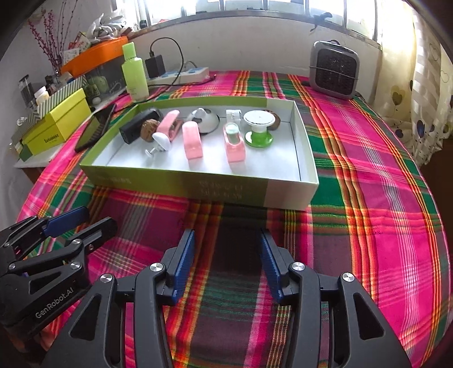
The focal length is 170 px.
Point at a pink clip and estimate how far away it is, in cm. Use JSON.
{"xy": [191, 133], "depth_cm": 17.7}
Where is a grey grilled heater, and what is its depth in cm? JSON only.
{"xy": [334, 64], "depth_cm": 24.6}
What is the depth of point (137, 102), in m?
0.339
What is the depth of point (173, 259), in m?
0.084
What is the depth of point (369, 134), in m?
0.211
